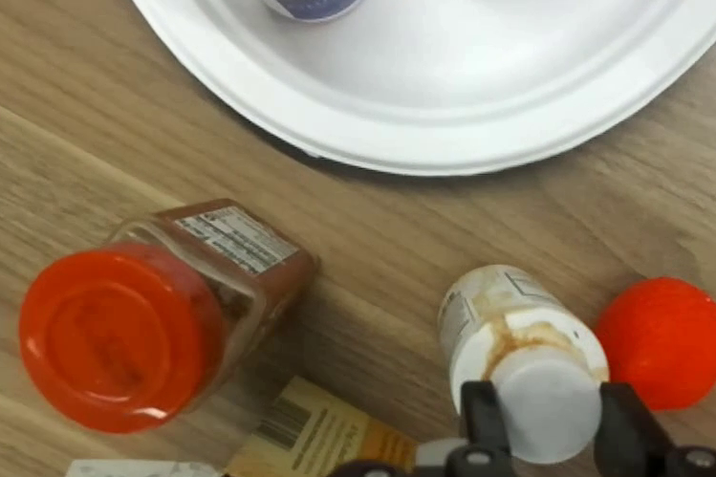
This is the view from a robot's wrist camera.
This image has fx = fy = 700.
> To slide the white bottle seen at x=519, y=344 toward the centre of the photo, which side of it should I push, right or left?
Right.
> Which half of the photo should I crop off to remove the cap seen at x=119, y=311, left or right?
Left.
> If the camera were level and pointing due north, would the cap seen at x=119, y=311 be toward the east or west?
West.
